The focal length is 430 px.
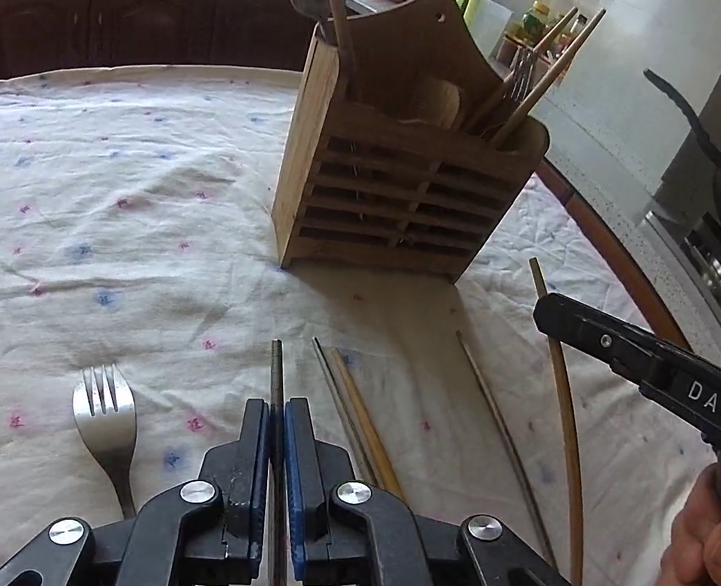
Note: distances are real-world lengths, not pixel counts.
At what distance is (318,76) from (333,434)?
18.6cm

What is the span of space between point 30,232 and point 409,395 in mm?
256

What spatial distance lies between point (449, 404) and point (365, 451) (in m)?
0.067

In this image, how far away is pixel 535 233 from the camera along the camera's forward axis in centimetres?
44.9

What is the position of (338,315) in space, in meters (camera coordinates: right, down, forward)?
(-0.014, 0.013, 0.260)

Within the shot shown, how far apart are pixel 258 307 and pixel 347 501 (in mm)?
179

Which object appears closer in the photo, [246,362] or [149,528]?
[149,528]

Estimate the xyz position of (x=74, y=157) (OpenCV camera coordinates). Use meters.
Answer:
(-0.216, -0.110, 0.265)

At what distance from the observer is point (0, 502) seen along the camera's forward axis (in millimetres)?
113

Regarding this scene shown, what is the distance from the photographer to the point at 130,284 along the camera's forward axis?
0.702 ft

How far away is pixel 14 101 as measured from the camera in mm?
290

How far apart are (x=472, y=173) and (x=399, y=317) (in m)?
0.103

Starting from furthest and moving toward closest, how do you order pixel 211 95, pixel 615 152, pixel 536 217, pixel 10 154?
1. pixel 615 152
2. pixel 536 217
3. pixel 211 95
4. pixel 10 154

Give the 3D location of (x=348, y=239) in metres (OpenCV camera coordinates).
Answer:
(-0.007, -0.034, 0.269)

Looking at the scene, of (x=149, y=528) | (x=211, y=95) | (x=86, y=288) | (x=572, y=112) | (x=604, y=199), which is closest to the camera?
(x=149, y=528)

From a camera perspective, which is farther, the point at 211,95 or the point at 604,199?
the point at 604,199

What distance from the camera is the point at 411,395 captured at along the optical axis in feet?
0.791

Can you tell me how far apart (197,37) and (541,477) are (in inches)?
49.10

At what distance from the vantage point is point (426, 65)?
0.246 m

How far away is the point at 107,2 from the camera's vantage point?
2.557ft

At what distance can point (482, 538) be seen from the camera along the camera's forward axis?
0.063 meters

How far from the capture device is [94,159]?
0.889ft

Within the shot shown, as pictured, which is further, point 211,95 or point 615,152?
point 615,152
